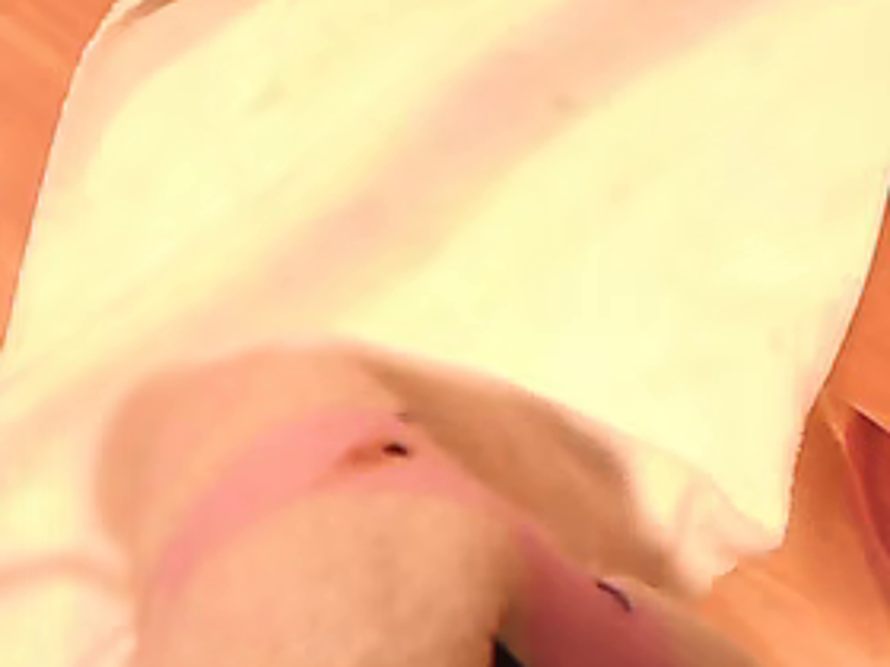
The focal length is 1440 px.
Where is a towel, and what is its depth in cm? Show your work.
Pixel: (481, 125)
Endpoints: (37, 222), (806, 408)
Apparent size = sqrt((806 - 37)^2 + (408 - 222)^2) = 791 px
True size: about 19.5 cm
Depth = focal length * true size / apparent size = 1440 * 19.5 / 791 = 35.5 cm
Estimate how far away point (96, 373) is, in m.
0.351
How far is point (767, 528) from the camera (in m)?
0.325
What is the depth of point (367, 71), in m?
0.367
